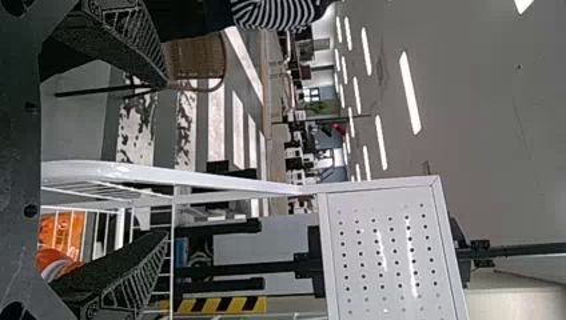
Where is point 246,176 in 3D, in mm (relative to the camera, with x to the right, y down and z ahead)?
(-218, 106, 1716)

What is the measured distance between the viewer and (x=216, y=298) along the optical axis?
2029mm

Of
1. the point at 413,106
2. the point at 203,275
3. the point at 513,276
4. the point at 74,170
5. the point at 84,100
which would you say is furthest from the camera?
the point at 413,106

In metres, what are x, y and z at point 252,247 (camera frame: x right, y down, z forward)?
(-0.213, 0.625, 2.037)

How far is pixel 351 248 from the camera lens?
1.425ft

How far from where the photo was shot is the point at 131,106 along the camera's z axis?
6.587 feet

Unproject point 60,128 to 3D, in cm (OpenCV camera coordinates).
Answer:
(-111.8, -15.2, 143.9)

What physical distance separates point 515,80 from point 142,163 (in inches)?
112.86

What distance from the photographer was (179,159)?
2.619 metres

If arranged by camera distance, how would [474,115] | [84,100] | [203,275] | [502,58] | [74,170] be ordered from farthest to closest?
[474,115] → [502,58] → [84,100] → [203,275] → [74,170]

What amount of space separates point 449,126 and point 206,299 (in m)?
2.959

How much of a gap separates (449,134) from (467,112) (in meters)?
0.386

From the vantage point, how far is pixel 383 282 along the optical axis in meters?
0.418

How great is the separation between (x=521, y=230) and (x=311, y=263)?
1894 mm

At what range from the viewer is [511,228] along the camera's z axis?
2258 mm

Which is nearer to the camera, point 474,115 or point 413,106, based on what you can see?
point 474,115

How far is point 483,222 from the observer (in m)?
2.597

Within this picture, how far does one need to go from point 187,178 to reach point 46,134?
4.802 feet

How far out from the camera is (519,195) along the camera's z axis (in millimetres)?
2175

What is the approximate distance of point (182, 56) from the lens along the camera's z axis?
1732 millimetres

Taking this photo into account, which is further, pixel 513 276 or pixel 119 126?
pixel 513 276

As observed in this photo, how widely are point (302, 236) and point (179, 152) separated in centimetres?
138.0
